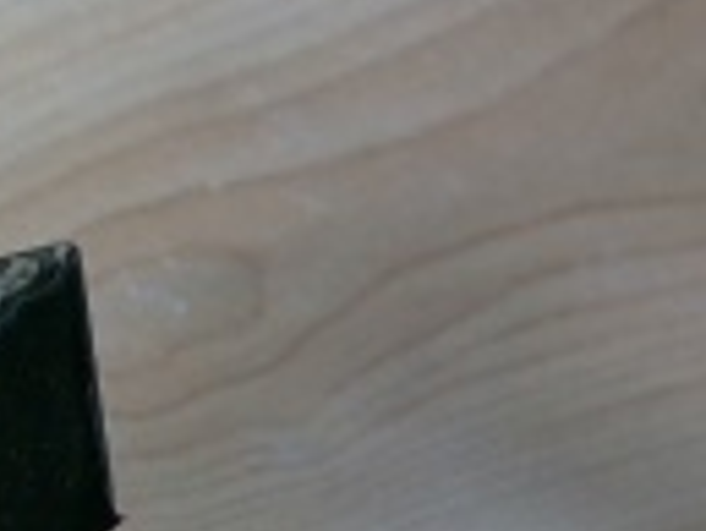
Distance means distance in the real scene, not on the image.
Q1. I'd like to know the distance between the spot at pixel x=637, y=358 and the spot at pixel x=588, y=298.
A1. The real-world distance between the spot at pixel x=637, y=358 and the spot at pixel x=588, y=298 is approximately 0.008 m.

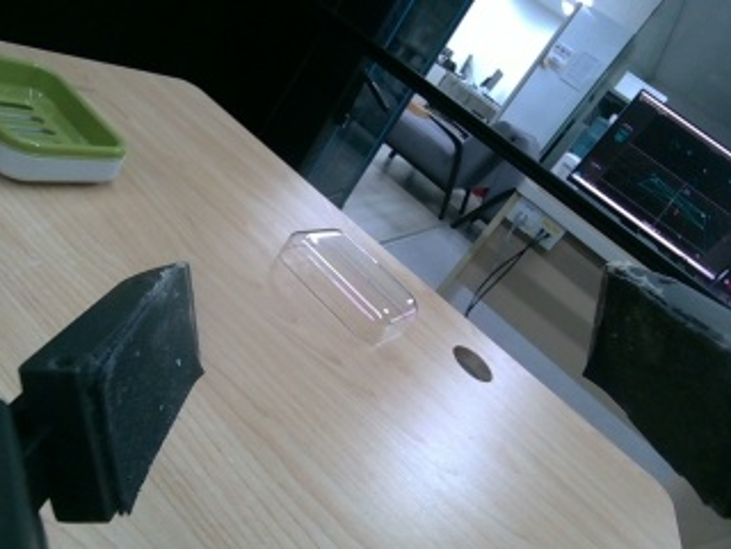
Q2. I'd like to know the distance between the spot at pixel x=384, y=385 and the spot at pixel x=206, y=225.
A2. The real-world distance between the spot at pixel x=384, y=385 and the spot at pixel x=206, y=225 is approximately 0.206 m.

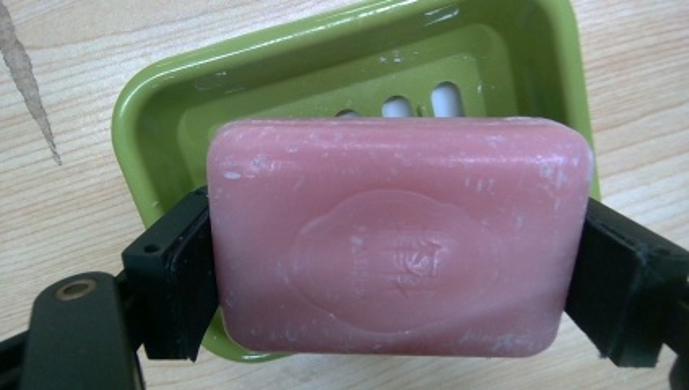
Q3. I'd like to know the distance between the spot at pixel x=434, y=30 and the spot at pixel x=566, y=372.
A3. The real-world distance between the spot at pixel x=434, y=30 and the spot at pixel x=566, y=372 is approximately 0.153 m.

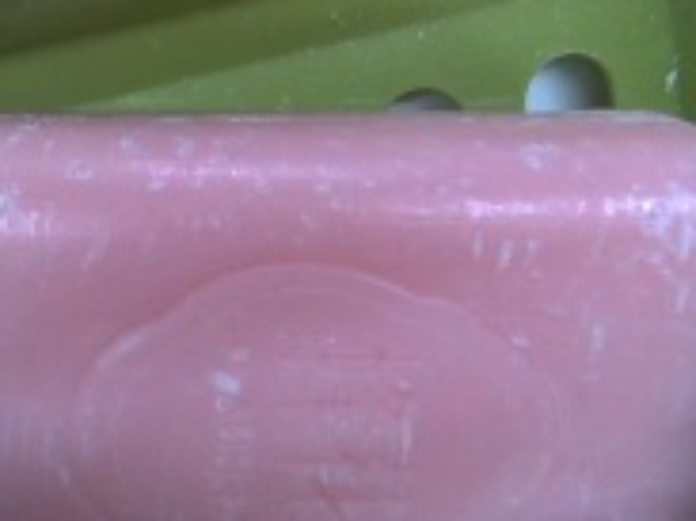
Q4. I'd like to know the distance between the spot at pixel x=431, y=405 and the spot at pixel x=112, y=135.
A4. The real-world distance between the spot at pixel x=431, y=405 and the spot at pixel x=112, y=135 is approximately 0.035 m.

